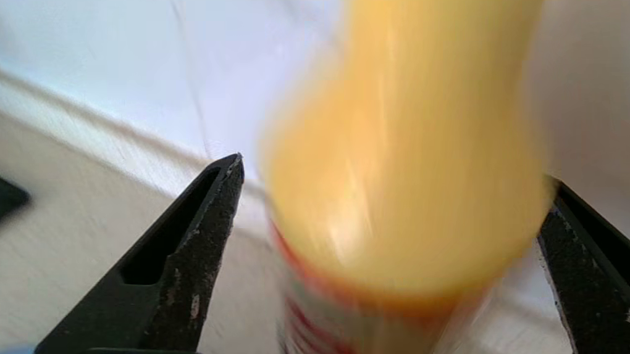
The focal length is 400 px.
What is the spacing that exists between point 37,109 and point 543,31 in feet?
1.313

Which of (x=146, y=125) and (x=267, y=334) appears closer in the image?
(x=267, y=334)

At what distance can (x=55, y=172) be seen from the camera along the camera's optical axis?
34.5 centimetres

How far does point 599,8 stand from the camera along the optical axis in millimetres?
137

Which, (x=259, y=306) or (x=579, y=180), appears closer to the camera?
(x=579, y=180)

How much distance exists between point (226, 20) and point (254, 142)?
8.0cm

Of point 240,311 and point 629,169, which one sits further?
point 240,311

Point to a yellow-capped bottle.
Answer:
(406,171)

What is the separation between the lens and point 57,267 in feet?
0.913

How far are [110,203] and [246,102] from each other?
0.148 m

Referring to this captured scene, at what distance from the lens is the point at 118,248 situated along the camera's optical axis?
293 mm

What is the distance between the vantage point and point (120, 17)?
271mm

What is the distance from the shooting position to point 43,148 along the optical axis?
36.5cm

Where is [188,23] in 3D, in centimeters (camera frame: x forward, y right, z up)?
(24.4, -7.3, 9.0)

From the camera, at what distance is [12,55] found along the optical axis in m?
0.357

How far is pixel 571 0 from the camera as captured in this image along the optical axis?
0.460ft

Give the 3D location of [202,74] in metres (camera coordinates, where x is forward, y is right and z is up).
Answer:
(0.264, -0.071, 0.065)

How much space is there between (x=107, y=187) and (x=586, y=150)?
33.2cm
